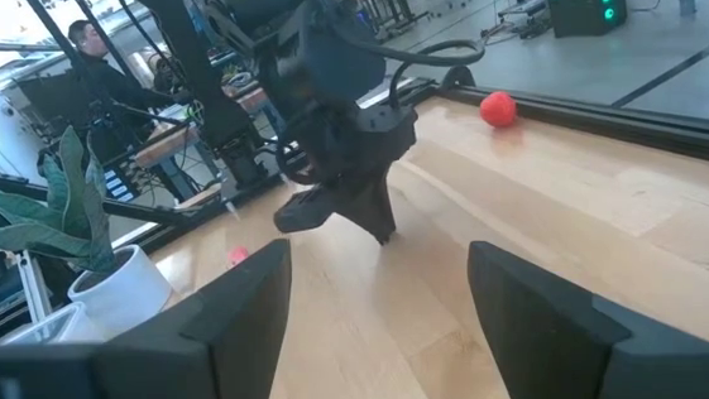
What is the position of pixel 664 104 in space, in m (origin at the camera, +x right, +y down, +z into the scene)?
(1.395, -0.430, 1.838)

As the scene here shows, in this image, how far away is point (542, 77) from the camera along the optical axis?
8.650ft

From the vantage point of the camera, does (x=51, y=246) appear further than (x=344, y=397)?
Yes

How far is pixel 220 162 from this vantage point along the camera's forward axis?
691mm

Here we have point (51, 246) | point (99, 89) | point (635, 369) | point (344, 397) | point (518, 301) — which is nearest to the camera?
point (635, 369)

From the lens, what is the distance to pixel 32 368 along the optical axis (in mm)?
35

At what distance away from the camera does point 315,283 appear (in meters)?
0.42

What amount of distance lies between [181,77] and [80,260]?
0.966 feet

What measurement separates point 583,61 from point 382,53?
2.80 m

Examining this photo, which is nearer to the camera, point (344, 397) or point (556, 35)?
point (344, 397)

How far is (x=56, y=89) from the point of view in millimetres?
2096

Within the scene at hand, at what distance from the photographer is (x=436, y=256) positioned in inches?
14.74

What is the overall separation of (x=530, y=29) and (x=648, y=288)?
3.81 metres

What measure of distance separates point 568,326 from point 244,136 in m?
0.67

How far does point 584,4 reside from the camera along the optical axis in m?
2.83

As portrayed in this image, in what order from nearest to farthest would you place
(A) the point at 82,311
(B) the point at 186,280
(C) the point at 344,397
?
(C) the point at 344,397 → (A) the point at 82,311 → (B) the point at 186,280

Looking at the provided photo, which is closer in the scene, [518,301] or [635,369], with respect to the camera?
[635,369]

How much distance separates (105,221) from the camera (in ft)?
1.58

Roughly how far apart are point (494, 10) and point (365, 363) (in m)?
4.42

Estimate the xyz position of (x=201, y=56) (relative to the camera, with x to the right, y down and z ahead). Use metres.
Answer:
(-0.222, -0.208, 0.581)

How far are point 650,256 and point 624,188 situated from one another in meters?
0.09

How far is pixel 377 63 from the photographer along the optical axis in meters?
0.32

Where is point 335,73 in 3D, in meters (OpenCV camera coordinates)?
(-0.014, -0.093, 0.301)
